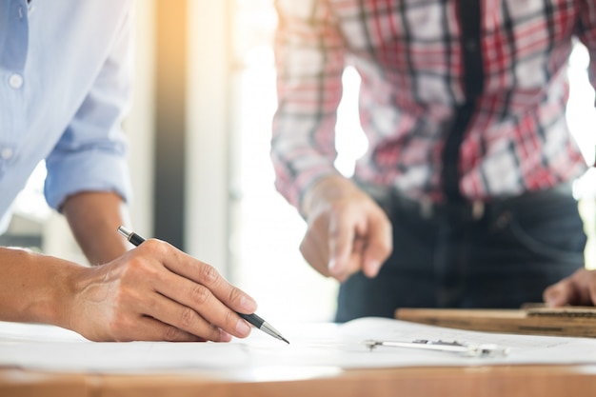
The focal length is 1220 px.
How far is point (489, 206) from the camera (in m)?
1.204
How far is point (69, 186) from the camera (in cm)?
114.1
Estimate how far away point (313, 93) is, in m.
1.235
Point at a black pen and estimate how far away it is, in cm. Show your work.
Position in the image: (248, 317)
Endpoints: (118, 228), (288, 342)
Apparent size = sqrt((288 - 118)^2 + (342 - 228)^2) = 205 px
True size ≈ 14.0 cm
Distance from the camera = focal length * true size / apparent size = 1220 * 14.0 / 205 = 83.3 cm
